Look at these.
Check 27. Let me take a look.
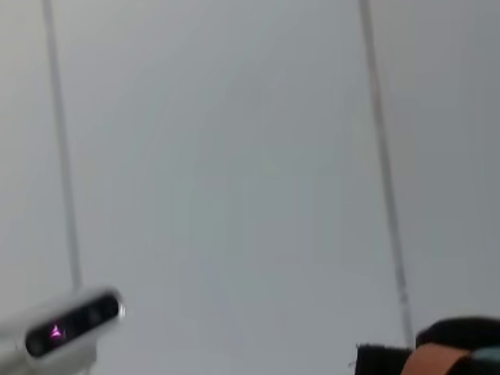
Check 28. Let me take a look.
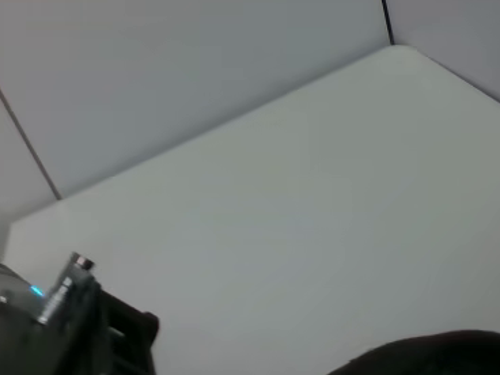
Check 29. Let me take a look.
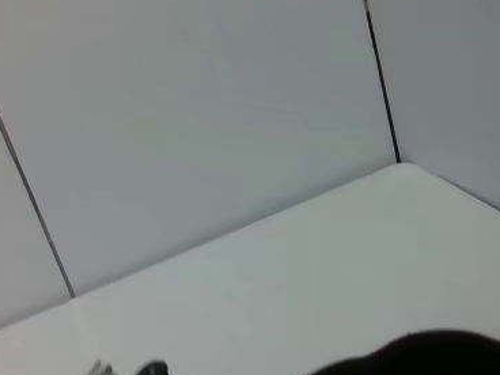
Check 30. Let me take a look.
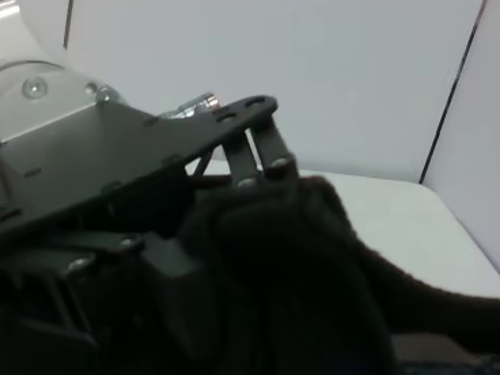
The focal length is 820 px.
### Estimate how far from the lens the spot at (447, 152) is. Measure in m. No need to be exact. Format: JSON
{"result_m": 0.88}

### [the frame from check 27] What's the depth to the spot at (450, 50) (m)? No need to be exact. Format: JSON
{"result_m": 0.90}

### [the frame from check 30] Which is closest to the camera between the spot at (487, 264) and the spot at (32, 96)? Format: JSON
{"result": "spot at (32, 96)"}

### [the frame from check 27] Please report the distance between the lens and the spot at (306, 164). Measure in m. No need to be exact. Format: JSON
{"result_m": 1.02}

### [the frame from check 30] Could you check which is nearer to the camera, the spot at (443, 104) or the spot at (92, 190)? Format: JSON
{"result": "spot at (92, 190)"}

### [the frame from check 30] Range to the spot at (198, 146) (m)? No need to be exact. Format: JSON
{"result_m": 0.23}

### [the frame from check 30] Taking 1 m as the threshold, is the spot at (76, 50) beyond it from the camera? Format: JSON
{"result": false}

